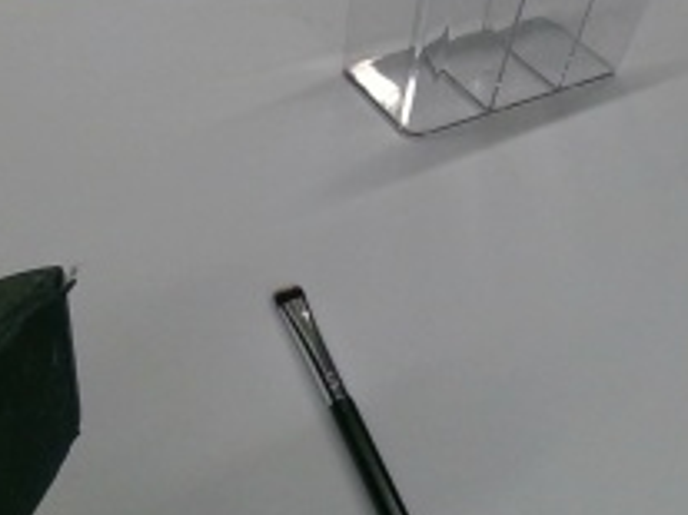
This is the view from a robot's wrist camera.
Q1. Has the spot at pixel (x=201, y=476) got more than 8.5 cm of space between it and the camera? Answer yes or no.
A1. Yes

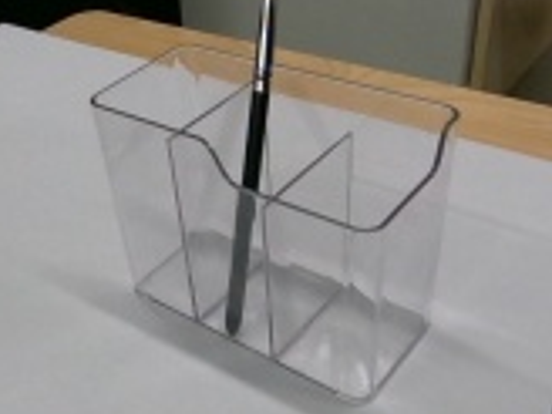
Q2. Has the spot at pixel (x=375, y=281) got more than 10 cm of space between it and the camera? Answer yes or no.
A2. Yes

